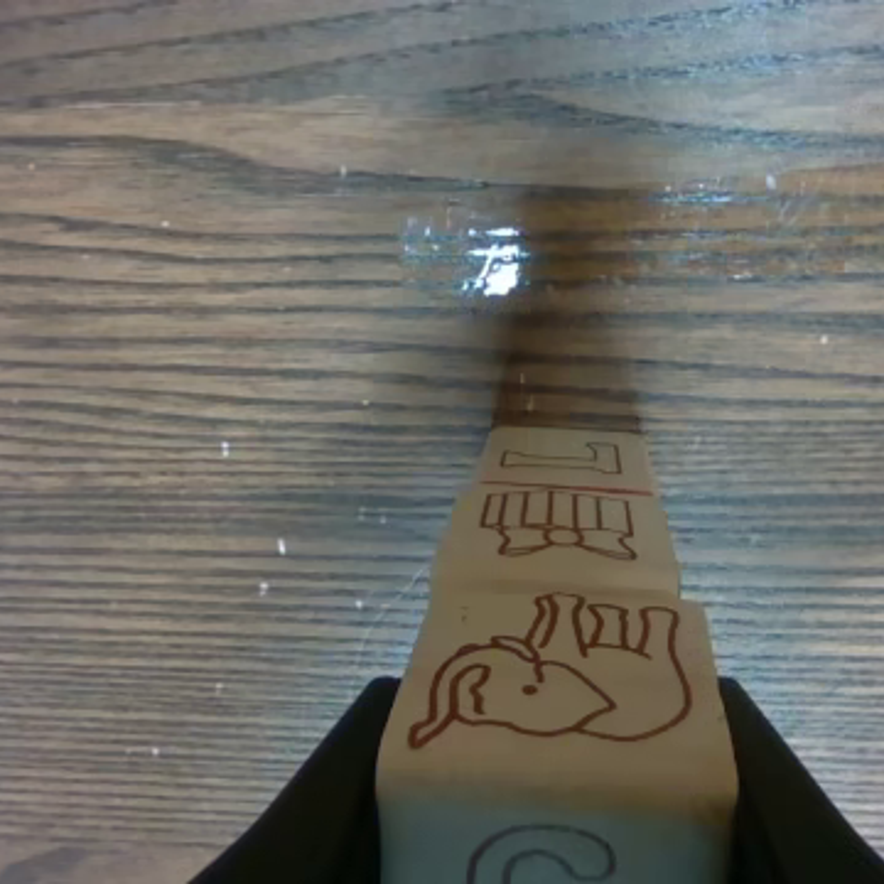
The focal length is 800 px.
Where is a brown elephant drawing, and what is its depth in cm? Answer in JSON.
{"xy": [588, 678], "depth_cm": 8.1}
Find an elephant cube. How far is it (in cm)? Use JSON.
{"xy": [556, 759], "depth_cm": 7.1}
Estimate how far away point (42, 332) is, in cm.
15.2
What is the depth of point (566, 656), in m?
0.084
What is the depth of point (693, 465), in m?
0.153
